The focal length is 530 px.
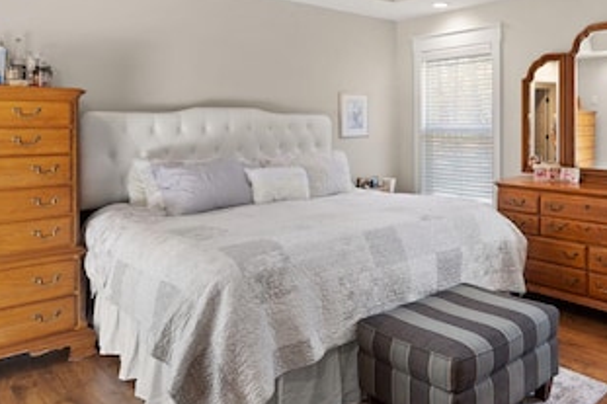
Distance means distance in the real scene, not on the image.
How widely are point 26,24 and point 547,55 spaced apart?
3.68 m

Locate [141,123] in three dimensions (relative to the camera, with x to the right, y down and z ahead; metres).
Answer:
(-1.10, -0.58, 4.03)

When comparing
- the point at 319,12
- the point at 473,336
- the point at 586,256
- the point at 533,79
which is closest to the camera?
the point at 473,336

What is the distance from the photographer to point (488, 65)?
4.52 meters

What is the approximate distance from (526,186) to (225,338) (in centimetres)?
250

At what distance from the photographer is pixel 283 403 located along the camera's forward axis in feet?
8.38

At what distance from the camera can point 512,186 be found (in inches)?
151

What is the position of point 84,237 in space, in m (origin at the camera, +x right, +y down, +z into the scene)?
(-1.28, 0.18, 3.67)

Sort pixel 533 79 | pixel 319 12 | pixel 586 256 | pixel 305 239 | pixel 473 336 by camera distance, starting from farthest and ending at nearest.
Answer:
pixel 319 12
pixel 533 79
pixel 586 256
pixel 305 239
pixel 473 336

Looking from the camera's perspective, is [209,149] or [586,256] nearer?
[586,256]

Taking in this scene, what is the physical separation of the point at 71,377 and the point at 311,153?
2.09 m

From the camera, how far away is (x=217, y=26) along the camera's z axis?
172 inches

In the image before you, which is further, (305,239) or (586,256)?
(586,256)

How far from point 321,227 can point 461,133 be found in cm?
262

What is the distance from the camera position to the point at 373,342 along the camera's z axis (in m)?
2.49

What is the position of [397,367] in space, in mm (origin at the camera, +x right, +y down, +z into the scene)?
(422, 702, 2381)

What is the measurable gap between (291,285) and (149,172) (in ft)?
5.42

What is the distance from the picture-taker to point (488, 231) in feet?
10.4

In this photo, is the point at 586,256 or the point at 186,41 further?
the point at 186,41

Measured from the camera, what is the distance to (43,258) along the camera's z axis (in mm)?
3423

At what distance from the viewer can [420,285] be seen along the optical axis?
2776 millimetres

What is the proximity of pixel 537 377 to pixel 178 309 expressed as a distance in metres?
1.63

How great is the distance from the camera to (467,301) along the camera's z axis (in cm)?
265
